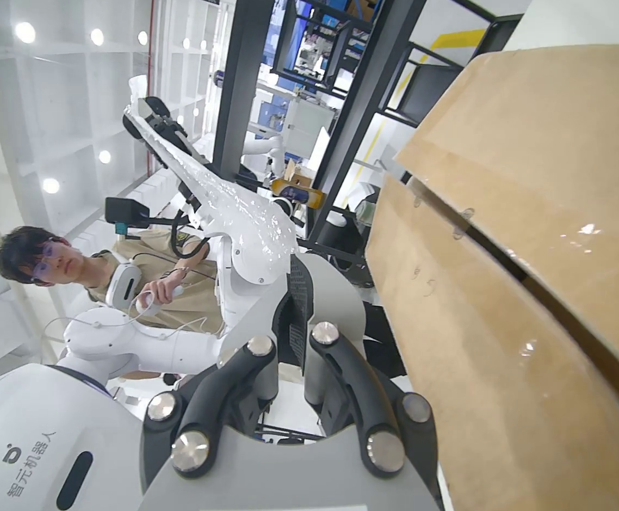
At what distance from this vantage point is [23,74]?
243.0 centimetres

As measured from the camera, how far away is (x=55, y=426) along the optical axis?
30.4 cm

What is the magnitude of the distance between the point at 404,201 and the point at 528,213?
0.468 feet

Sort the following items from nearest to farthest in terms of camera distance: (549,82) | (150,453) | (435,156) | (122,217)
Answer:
(150,453), (549,82), (435,156), (122,217)

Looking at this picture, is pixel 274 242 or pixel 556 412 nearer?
pixel 556 412

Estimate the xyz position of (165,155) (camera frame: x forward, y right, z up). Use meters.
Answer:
(0.308, -0.177, 0.117)

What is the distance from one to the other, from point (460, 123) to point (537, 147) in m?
0.09

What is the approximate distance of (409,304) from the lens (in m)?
0.23

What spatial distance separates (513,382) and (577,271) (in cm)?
6.2

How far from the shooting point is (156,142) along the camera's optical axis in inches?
11.67

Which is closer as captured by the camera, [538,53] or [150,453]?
[150,453]

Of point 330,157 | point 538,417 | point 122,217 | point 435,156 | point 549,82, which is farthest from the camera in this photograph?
point 330,157

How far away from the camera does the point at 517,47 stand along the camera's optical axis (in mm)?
402

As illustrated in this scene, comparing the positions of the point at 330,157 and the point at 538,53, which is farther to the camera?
the point at 330,157

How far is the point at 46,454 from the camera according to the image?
0.28 meters

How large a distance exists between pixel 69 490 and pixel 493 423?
0.47m

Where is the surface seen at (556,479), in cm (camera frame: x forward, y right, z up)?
(9.6, 10.1, -9.0)

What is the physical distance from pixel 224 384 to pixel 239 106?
829mm

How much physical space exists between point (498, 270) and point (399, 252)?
123 millimetres

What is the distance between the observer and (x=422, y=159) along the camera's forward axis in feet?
0.80

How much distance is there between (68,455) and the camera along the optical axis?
0.30m

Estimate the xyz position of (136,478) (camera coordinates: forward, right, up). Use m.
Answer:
(0.337, -0.249, -0.321)

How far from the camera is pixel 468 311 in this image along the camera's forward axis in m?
0.16
